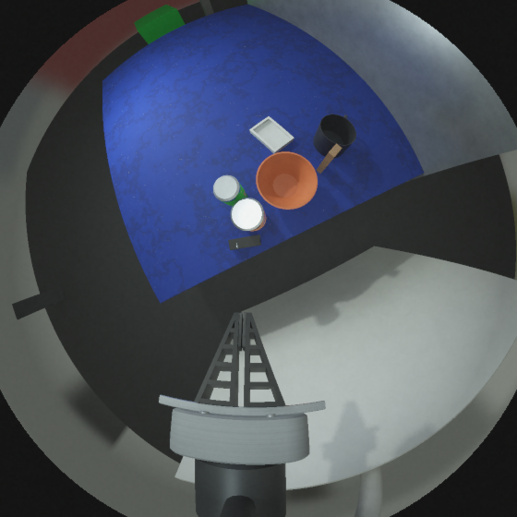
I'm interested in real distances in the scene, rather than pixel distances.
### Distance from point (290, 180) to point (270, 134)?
14.8 centimetres.

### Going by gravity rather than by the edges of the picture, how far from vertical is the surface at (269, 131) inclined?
90°.

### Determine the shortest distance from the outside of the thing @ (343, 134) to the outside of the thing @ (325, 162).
2.1 centimetres.

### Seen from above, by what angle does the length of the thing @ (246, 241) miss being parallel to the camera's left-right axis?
10°.

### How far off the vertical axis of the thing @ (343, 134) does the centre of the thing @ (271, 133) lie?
16.3 centimetres.

